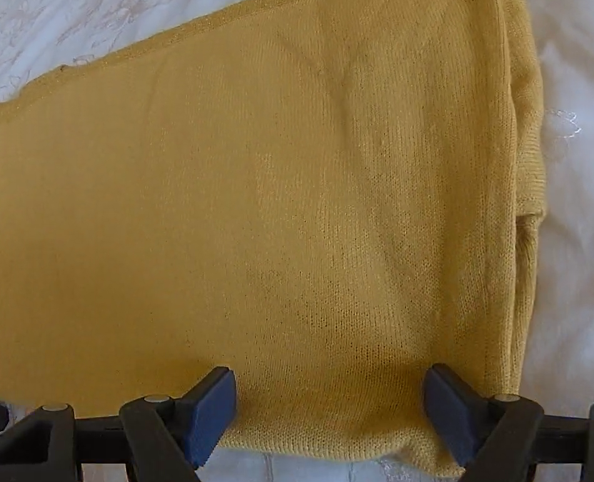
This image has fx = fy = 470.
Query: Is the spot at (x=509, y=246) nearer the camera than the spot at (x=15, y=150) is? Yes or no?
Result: yes
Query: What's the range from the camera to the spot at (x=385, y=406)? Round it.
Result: about 13 centimetres
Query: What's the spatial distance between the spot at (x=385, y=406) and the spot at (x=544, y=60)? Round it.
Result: about 14 centimetres
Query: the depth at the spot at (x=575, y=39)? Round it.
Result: about 15 centimetres
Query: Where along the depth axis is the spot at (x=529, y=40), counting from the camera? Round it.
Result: about 15 centimetres
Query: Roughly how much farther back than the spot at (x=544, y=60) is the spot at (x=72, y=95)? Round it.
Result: about 11 centimetres
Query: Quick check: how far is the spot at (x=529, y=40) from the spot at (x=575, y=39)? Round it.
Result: about 2 centimetres
